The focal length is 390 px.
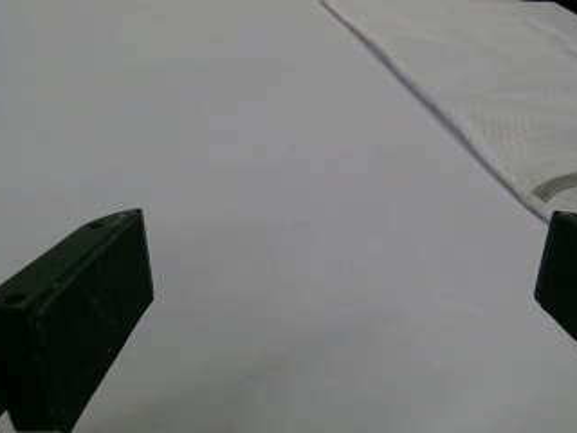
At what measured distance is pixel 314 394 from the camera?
0.14 meters

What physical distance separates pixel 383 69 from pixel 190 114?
0.531 feet

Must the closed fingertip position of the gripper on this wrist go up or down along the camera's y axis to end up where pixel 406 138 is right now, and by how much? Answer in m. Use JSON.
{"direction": "up", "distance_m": 0.053}

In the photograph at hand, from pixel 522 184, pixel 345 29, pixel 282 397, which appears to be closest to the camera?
pixel 282 397

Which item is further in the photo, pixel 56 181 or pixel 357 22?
pixel 357 22

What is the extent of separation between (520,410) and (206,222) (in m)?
0.15

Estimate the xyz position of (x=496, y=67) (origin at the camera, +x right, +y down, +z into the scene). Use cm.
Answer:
(18.7, -13.4, 34.3)

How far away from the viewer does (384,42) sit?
340 mm

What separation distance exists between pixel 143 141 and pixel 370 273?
0.461 feet

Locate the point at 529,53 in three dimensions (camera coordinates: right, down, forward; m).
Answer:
(0.240, -0.163, 0.378)

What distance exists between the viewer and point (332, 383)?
145mm

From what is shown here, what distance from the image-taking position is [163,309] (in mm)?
156

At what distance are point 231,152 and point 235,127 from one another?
0.02 meters

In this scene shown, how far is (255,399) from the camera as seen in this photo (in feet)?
0.46

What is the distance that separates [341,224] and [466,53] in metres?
0.26

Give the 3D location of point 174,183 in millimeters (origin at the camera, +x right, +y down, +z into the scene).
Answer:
(-58, -17, 200)

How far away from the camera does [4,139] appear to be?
20.4 centimetres

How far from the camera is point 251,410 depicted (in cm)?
13.6

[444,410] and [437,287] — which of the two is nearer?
[444,410]

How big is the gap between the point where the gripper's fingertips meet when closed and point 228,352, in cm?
7.2

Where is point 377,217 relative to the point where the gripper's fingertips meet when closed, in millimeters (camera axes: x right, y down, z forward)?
(33, -2, 92)

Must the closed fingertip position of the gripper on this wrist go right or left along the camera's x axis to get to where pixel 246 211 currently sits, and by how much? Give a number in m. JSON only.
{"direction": "left", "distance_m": 0.035}

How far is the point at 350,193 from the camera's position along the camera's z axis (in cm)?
21.1

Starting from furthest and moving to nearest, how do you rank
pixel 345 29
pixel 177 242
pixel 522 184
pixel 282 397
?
1. pixel 345 29
2. pixel 522 184
3. pixel 177 242
4. pixel 282 397

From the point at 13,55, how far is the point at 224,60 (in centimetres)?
13.2

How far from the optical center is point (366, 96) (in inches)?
10.93

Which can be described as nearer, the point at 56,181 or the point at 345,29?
the point at 56,181
